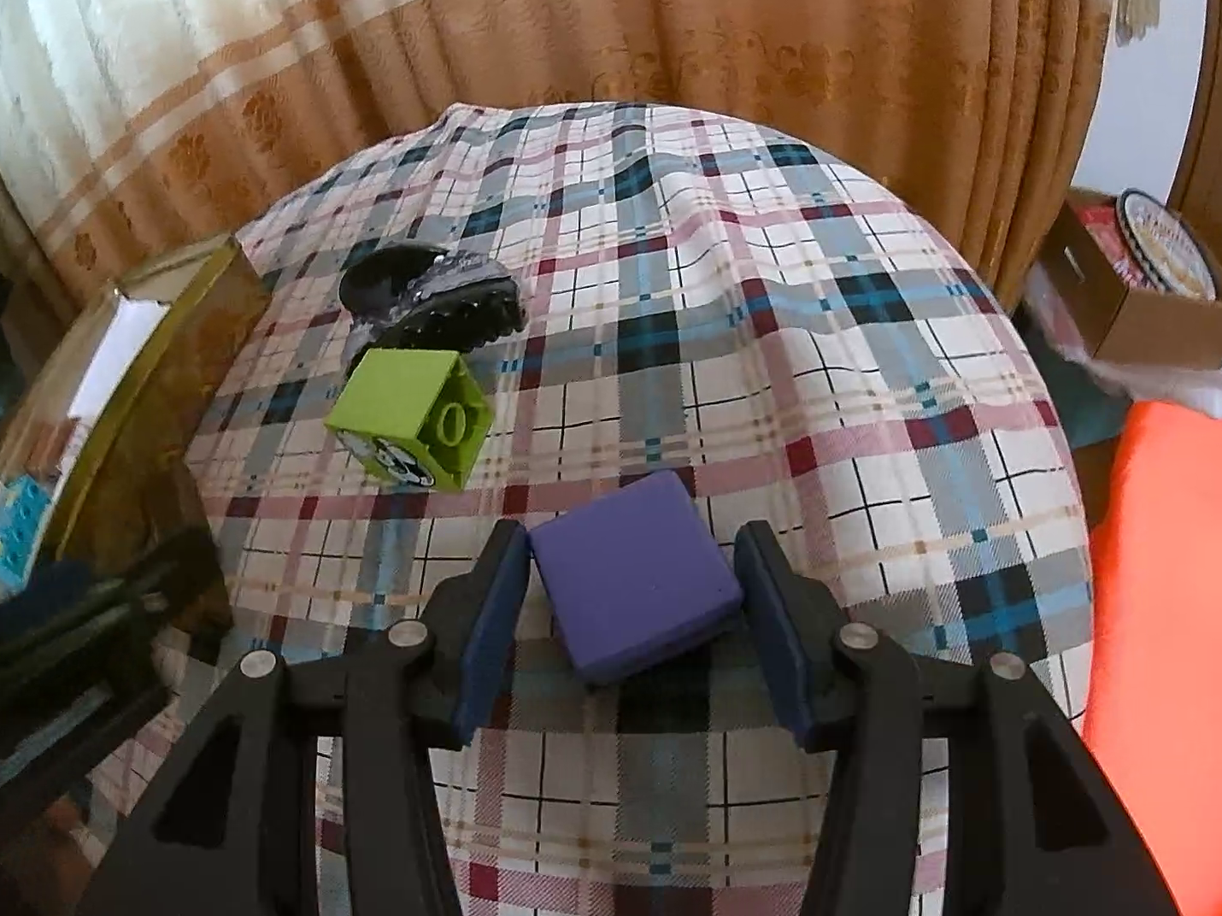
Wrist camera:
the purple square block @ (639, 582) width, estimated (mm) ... 37
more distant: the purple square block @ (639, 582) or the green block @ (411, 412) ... green block
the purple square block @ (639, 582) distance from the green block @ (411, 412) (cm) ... 7.7
